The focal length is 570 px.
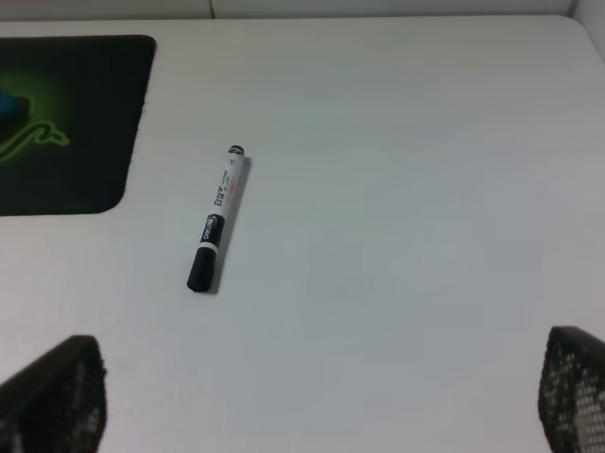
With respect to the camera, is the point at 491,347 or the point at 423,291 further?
the point at 423,291

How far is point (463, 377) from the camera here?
37.4 cm

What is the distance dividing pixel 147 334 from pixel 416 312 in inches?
7.42

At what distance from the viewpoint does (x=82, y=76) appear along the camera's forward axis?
56.3 centimetres

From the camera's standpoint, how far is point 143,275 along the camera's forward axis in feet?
1.402

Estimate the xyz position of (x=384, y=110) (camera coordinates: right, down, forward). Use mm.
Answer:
(78, -111, 533)

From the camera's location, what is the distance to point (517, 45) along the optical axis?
591 millimetres

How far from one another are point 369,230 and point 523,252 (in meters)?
0.116

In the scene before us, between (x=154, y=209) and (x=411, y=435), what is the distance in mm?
261

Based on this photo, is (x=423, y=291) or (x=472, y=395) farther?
(x=423, y=291)

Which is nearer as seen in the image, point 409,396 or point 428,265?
point 409,396

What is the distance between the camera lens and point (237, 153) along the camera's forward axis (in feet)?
1.592

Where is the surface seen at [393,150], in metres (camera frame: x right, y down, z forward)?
(0.082, -0.070, 0.502)

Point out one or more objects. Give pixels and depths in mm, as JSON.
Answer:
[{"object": "pen", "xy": [216, 216], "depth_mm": 443}]

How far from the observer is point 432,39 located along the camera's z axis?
0.600m

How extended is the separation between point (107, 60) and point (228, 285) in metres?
0.300

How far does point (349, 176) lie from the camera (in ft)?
1.587

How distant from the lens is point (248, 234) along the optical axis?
1.470 feet
